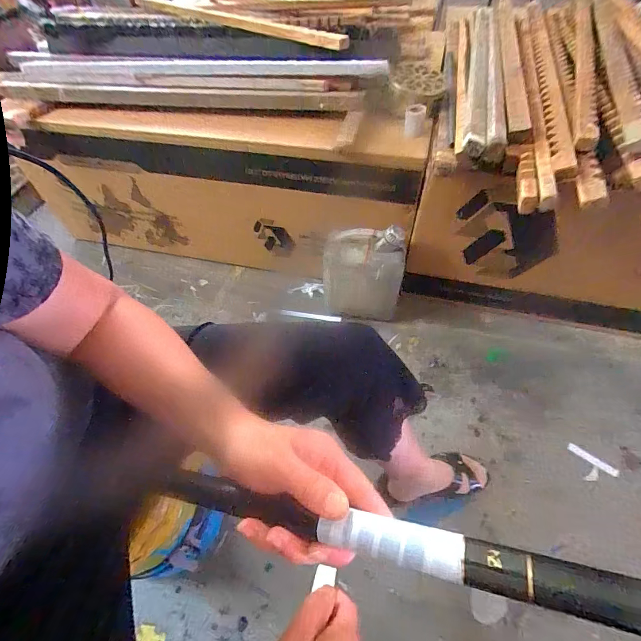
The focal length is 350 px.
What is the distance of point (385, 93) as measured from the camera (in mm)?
781

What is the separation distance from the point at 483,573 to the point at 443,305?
0.899 m

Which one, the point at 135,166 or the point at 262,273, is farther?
the point at 262,273

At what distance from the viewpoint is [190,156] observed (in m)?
0.873

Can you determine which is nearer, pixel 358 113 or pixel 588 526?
pixel 588 526

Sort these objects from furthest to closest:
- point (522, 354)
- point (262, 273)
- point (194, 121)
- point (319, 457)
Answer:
point (262, 273) > point (522, 354) > point (194, 121) > point (319, 457)

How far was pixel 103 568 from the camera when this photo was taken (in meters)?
0.366

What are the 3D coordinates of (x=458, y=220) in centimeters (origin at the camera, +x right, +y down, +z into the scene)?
(32.0, -23.3, 80.1)

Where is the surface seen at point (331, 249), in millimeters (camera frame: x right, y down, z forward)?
(27, -176, 856)

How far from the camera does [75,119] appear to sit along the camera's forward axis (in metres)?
0.913

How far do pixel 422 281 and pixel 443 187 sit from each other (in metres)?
0.313

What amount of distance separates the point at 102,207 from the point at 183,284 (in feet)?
1.088

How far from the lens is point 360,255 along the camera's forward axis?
2.756 feet

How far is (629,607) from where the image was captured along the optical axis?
0.152m

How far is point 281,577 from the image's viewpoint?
26.63 inches

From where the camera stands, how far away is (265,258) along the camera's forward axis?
3.587ft

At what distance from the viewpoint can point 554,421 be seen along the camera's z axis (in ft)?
2.652

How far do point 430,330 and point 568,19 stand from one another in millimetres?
991

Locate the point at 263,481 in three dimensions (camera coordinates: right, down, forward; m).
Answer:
(-0.039, 0.109, 0.233)

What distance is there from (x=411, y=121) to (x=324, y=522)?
82.7cm

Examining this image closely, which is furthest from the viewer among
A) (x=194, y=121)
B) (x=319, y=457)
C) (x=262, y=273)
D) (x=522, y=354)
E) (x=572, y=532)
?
(x=262, y=273)

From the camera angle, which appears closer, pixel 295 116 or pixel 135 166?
pixel 295 116

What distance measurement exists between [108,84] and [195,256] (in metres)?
0.488
